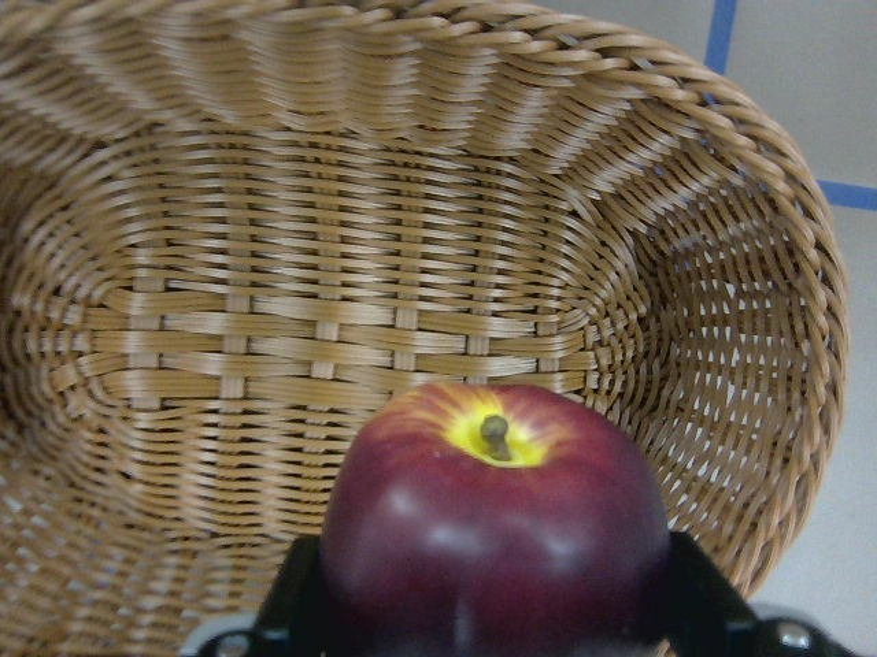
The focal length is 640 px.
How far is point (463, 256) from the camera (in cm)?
26.0
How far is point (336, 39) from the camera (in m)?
0.193
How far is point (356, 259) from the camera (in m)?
0.252
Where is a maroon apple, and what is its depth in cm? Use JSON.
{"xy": [495, 527], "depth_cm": 13.0}
